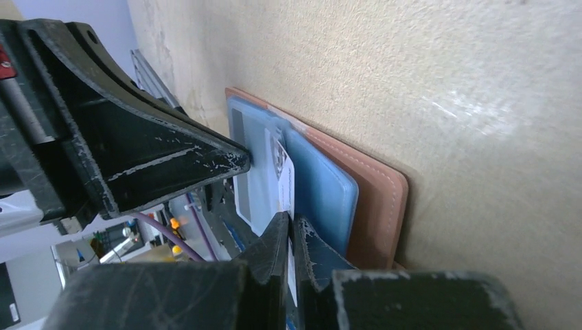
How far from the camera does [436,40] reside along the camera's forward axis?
8.2cm

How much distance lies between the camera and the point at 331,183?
12.6 cm

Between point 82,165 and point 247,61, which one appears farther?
point 247,61

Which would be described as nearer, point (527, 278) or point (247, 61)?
point (527, 278)

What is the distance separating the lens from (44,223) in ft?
0.45

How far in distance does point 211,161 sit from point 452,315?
0.548 ft

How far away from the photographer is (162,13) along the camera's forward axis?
1.053 ft

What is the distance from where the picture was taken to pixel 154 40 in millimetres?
399

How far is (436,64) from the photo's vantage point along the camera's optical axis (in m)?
0.08

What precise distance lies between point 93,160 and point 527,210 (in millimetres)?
178

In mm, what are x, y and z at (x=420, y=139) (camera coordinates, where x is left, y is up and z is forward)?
(-40, 10, 95)

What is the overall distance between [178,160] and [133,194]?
3.2cm

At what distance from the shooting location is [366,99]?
11.0 cm

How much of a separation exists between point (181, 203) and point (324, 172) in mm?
494

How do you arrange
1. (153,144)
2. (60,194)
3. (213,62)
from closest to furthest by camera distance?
(60,194) < (153,144) < (213,62)

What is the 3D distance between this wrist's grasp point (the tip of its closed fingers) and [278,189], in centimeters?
2.4

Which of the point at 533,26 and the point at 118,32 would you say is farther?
the point at 118,32

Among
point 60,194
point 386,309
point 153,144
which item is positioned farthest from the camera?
point 153,144

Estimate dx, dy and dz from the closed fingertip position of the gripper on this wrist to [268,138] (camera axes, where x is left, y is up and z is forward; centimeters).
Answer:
(1.4, 4.3, 1.7)

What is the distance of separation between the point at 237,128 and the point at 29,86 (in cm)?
10.5

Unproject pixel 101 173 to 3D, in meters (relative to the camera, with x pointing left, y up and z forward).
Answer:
(0.101, -0.002, 0.153)

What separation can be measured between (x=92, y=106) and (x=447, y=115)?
159 mm

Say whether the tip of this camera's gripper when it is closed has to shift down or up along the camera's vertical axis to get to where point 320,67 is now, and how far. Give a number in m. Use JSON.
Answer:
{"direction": "up", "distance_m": 0.070}

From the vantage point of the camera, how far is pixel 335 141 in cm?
12.8

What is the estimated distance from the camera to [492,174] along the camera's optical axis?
8.0cm

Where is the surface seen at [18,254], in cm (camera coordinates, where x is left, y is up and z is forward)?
(76.1, -23.2, 80.7)

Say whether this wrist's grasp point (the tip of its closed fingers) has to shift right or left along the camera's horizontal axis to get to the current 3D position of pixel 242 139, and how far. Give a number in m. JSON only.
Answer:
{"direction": "left", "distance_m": 0.034}
